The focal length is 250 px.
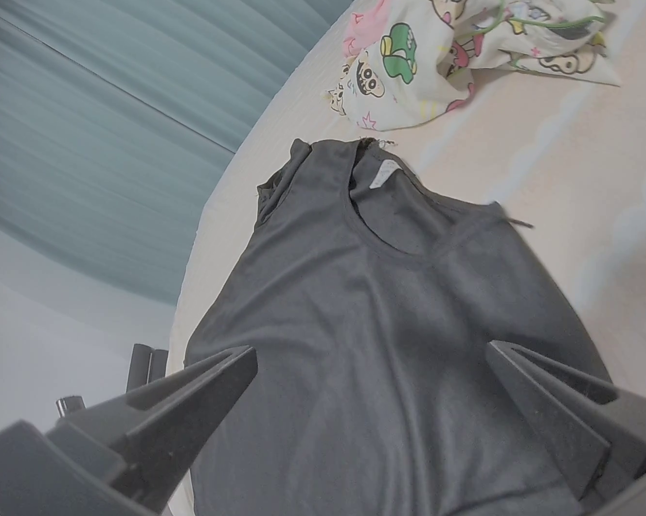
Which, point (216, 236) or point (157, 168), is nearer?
point (216, 236)

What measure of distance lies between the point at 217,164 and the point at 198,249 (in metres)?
0.840

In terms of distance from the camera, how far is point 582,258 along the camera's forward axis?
3.22 inches

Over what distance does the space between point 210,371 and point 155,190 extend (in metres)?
1.974

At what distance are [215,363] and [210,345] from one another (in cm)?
40.3

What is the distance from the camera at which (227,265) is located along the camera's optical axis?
1.731ft

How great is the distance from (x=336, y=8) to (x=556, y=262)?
1.691 meters

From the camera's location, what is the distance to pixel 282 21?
1.035 metres

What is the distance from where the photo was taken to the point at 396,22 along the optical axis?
0.447 ft

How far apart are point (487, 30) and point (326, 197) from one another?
219 millimetres

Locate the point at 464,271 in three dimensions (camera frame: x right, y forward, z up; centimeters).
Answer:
(7.6, 12.3, -0.9)

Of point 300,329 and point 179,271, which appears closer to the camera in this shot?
point 300,329

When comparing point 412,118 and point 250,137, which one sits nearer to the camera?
point 412,118

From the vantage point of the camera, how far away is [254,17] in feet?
3.256

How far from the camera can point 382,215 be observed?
0.662ft

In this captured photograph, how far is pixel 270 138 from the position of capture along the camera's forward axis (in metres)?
0.691

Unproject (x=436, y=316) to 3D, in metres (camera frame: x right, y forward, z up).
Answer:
(0.064, 0.135, -0.035)

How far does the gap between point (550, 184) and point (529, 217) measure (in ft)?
0.079

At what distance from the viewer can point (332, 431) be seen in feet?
0.554

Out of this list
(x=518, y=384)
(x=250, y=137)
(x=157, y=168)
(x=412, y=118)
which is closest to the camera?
(x=518, y=384)

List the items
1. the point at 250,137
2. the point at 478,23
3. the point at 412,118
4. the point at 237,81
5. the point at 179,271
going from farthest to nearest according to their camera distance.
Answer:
the point at 179,271 > the point at 237,81 > the point at 250,137 > the point at 412,118 > the point at 478,23

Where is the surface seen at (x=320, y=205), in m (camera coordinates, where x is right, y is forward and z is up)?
(-0.003, 0.282, 0.059)

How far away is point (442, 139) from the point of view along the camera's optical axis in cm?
17.7
